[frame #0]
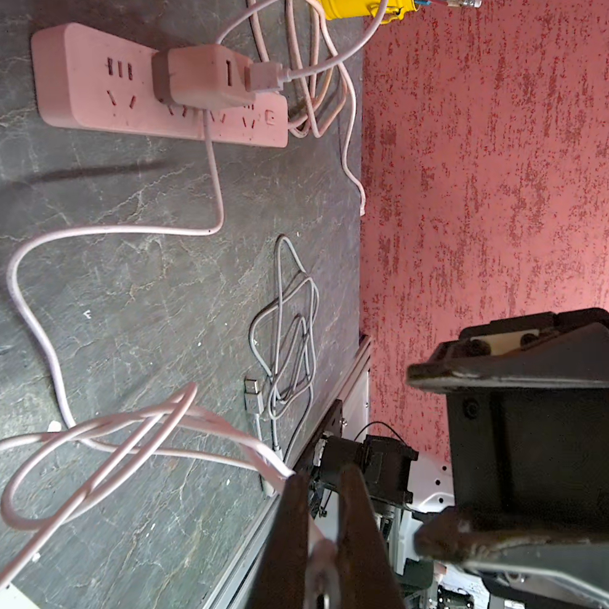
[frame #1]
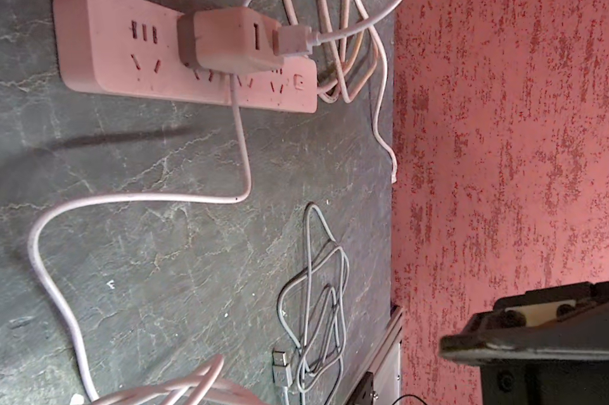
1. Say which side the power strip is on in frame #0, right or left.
left
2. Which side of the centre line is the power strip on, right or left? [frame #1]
left
